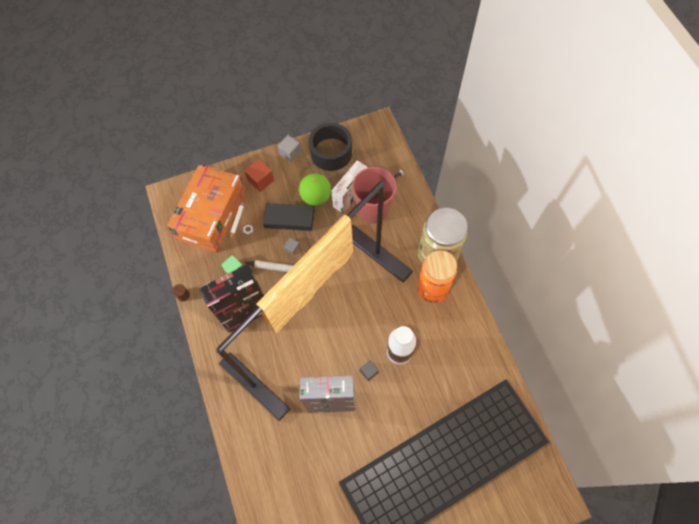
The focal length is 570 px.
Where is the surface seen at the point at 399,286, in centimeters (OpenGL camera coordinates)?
(10.1, -4.8, -115.1)

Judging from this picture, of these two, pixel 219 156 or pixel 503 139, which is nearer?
pixel 503 139

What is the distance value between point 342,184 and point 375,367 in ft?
1.21

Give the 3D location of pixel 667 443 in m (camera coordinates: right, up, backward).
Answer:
(0.573, -0.327, -1.035)

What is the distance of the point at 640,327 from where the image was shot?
99.2 centimetres

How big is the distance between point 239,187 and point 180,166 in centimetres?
115.6

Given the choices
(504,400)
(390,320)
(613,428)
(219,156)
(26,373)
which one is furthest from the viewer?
(219,156)

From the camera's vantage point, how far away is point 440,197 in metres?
1.81

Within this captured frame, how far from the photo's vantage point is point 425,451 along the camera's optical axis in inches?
39.89

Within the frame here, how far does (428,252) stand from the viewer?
1.09 metres

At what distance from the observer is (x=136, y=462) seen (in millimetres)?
1828

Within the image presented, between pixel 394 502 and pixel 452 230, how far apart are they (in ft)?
1.60

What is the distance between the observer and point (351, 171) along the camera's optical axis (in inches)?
46.13

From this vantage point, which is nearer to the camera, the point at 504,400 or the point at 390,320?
the point at 504,400

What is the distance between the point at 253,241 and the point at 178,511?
41.26 inches

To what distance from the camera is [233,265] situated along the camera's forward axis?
114.4cm

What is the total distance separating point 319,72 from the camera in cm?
240.7
